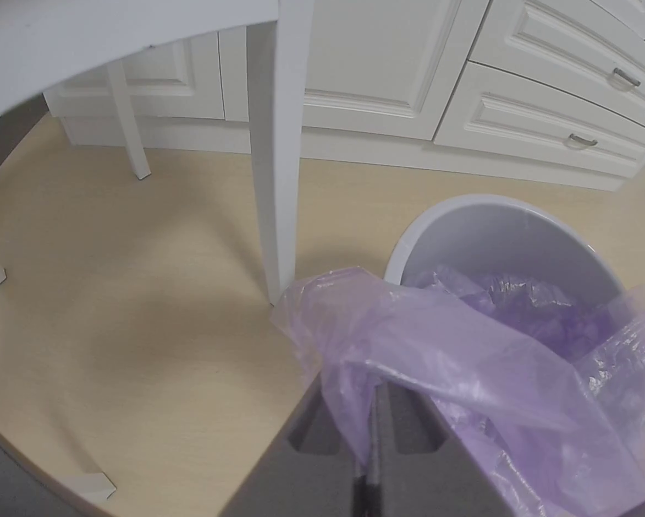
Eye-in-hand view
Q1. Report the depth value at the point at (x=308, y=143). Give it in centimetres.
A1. The camera is 52.6 cm from the point at (x=308, y=143).

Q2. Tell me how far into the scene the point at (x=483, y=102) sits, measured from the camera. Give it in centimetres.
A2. Depth: 41.9 cm.

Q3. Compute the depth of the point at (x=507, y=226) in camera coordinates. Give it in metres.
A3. Around 0.224 m.

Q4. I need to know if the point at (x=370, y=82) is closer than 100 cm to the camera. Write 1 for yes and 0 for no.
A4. 1

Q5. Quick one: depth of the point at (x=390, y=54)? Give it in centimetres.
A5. Estimated at 35.8 cm.

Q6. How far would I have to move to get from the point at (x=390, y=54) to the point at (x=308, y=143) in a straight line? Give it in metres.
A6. About 0.232 m apart.

